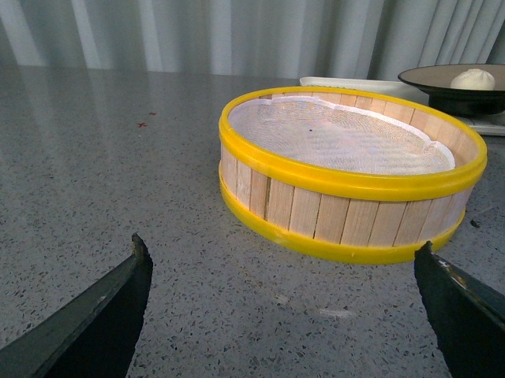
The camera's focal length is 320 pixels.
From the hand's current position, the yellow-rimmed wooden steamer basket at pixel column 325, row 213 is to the right.
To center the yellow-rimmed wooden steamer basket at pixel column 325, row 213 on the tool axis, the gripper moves 3.6 cm right and 3.8 cm down.
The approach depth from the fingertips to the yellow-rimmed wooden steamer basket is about 8.5 cm.
